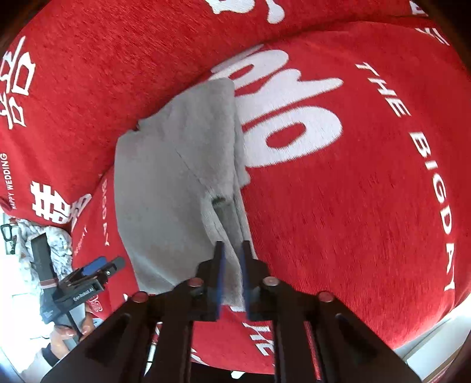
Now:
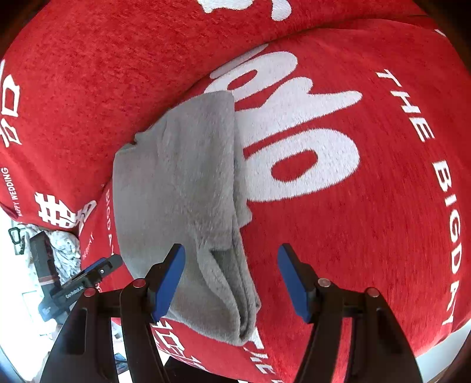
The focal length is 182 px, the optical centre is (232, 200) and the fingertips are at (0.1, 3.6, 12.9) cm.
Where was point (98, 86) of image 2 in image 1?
[113, 69]
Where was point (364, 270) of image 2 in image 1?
[357, 223]
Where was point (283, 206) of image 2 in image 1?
[278, 168]
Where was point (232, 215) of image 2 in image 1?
[234, 173]
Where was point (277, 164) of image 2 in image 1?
[271, 135]
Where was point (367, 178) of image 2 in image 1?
[350, 143]
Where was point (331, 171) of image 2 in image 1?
[318, 138]
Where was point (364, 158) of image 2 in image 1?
[347, 127]
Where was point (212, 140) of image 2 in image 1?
[216, 114]
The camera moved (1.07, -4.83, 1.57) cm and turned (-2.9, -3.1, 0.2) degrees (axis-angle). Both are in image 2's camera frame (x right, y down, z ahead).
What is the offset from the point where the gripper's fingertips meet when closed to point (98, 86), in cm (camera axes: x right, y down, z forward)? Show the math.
Match in image 1: (113, 69)
Lens distortion: too large to triangulate
Estimated depth ~ 14.7 cm
Right of the camera ~ -16.9 cm
Down from the camera ~ -14.3 cm
Offset = (right, down, depth) - fingertips = (-16.9, -14.3, 14.7) - (0.1, 3.6, 12.9) = (-17.0, -17.9, 1.8) cm
Between the fingers? no
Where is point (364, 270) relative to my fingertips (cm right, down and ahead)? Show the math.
Match in image 1: (357, 223)
Lens distortion: too large to triangulate
Estimated depth ~ 12.1 cm
Right of the camera ~ 11.8 cm
Down from the camera ~ 6.3 cm
Offset = (right, down, depth) - fingertips = (11.8, 6.3, 12.1) - (0.1, 3.6, 12.9) = (11.7, 2.7, -0.8) cm
Between the fingers? no
